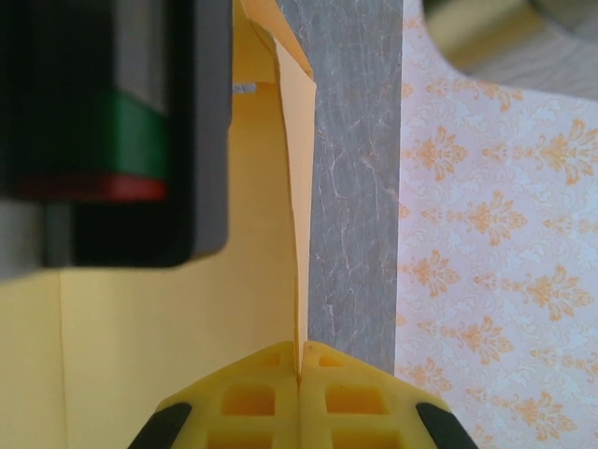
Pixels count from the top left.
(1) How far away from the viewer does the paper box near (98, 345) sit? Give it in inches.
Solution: 6.3 in.
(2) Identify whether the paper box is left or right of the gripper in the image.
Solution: Left.
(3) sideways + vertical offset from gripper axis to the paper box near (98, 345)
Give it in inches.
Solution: Left by 3.6 in, down by 1.9 in.
